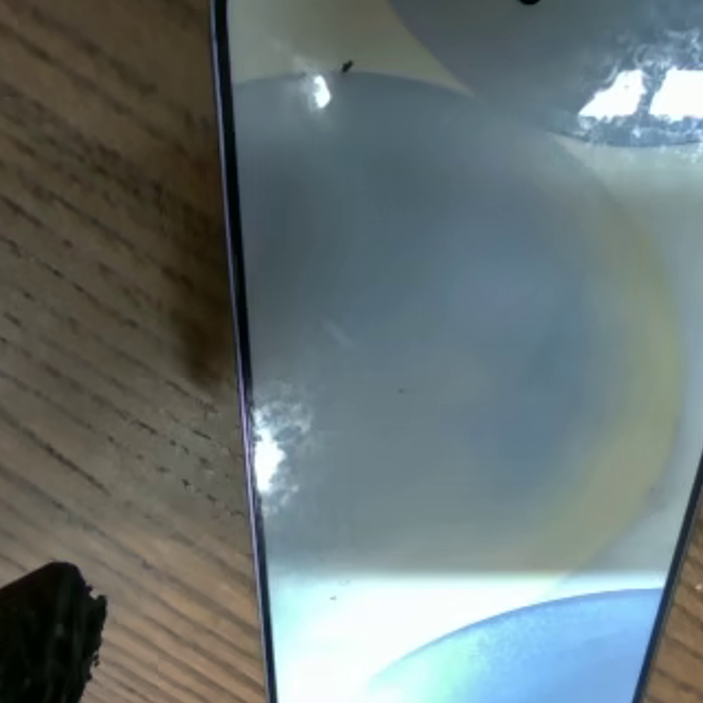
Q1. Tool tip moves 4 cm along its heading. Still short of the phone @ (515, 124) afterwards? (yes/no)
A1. No.

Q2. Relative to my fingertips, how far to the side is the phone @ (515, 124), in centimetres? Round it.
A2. right by 1

